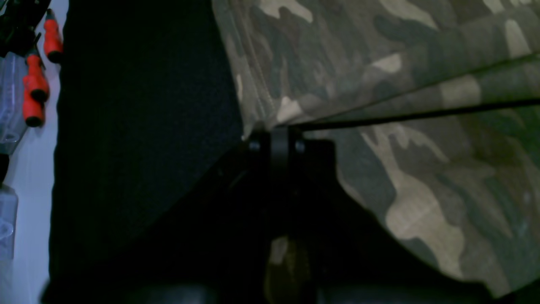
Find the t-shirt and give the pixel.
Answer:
[379,63]

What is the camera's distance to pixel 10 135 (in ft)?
0.868

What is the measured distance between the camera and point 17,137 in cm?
26.6

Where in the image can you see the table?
[139,105]

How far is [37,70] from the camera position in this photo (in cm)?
26.4

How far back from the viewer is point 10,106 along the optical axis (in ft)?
0.840

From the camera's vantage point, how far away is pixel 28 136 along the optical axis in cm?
26.9
